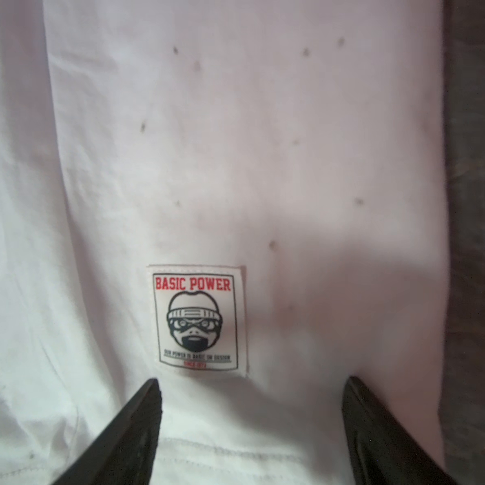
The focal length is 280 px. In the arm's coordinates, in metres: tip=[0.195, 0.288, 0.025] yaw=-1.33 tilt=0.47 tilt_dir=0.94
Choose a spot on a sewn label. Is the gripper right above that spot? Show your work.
Sewn label: pixel (199, 319)
Spot straight below the gripper: (252, 381)
Error right in the image ≈ -0.019 m
Error up in the image ≈ 0.021 m
Image right, in the arm's axes = (cos(yaw), sin(yaw)) = (cos(-1.33), sin(-1.33)) = (0.238, -0.971)
Image up, in the arm's axes = (-sin(yaw), cos(yaw)) = (0.971, 0.238)
Move = error right × image right + error up × image up = -0.019 × (0.238, -0.971) + 0.021 × (0.971, 0.238) = (0.016, 0.023) m
New position = tip + move = (0.195, 0.288) + (0.016, 0.023) = (0.211, 0.311) m
Distance to move = √(0.016² + 0.023²) = 0.028 m
Lined up (within 0.02 m)? 0.028 ≥ 0.02, so no
